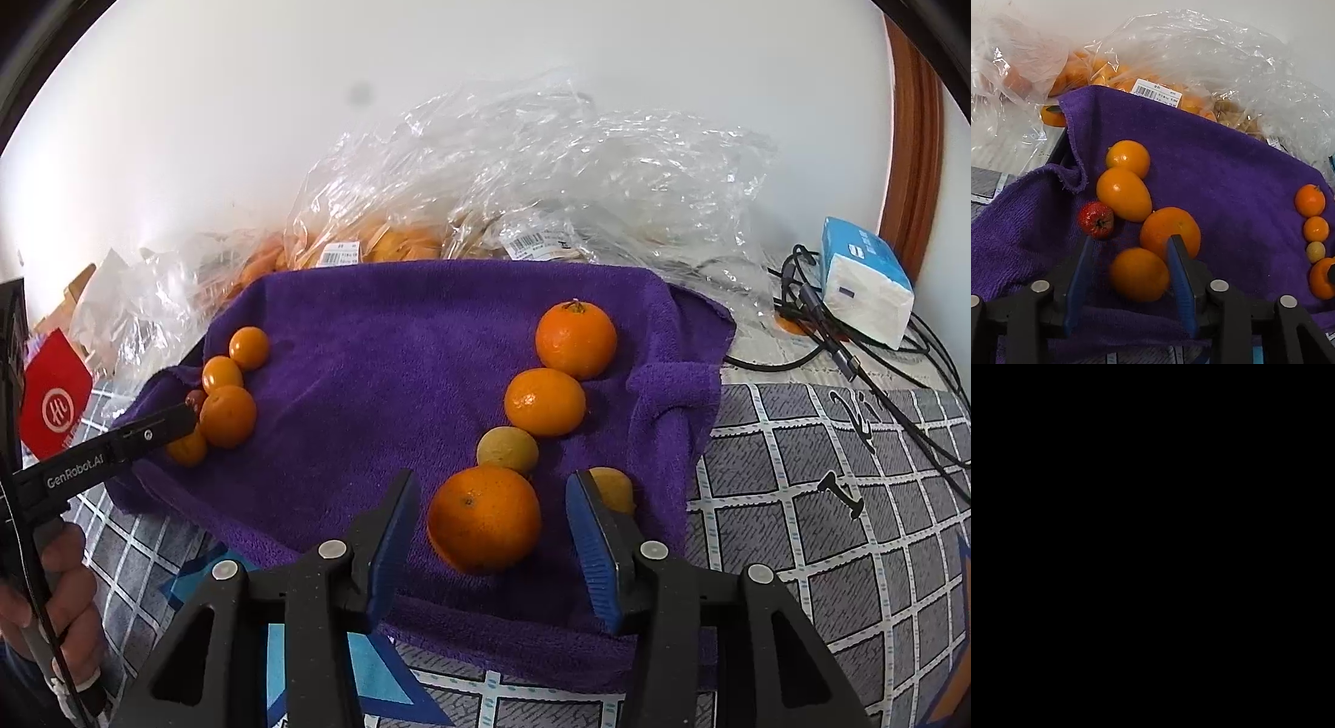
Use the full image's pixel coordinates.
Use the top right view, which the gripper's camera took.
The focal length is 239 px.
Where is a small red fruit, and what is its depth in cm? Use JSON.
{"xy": [1095, 219], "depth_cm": 13.9}
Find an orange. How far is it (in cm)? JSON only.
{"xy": [1139, 274], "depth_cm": 11.7}
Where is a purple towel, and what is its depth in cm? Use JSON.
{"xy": [1230, 175], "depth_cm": 23.8}
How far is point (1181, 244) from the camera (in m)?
0.10
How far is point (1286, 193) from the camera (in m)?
0.25
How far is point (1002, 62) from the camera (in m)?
0.18
